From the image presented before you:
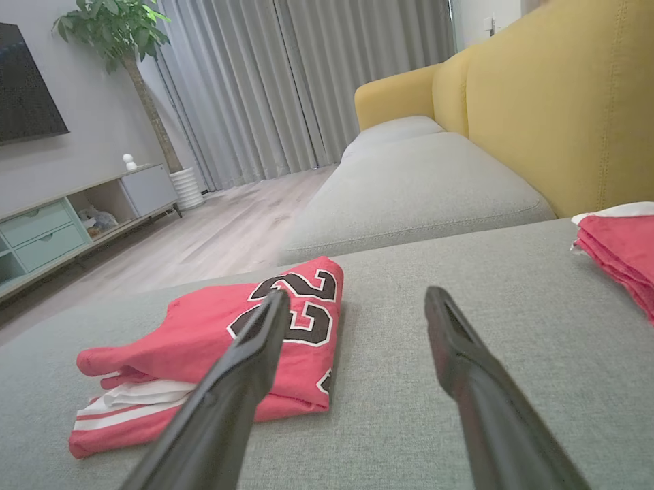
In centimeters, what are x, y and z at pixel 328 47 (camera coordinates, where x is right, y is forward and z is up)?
(2.2, 332.8, 187.9)

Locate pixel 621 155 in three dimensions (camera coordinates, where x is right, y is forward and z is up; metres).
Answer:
(0.434, 0.463, 0.134)

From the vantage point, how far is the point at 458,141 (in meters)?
1.15

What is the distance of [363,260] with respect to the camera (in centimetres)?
43.0

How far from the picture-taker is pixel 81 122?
8.931 ft

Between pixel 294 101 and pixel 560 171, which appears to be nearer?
pixel 560 171

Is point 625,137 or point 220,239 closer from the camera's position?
point 625,137

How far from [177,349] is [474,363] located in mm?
241

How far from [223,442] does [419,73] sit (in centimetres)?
287.8

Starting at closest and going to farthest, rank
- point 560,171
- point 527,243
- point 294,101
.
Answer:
point 527,243 → point 560,171 → point 294,101

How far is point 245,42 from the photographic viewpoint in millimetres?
3459

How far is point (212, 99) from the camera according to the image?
3726 millimetres

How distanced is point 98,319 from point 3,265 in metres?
1.90

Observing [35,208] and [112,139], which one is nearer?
[35,208]

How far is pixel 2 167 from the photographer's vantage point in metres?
2.11

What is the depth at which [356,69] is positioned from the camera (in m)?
3.36

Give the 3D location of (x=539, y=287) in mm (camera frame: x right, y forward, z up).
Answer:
(185, 276, -37)

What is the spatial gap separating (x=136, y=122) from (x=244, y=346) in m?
3.84

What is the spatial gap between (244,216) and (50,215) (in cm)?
112.5

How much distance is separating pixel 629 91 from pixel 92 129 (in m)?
3.34

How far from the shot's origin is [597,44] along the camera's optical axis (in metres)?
0.45

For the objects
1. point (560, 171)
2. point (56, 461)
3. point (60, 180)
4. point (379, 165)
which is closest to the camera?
point (56, 461)

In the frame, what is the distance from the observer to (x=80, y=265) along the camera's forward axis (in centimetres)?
244.4
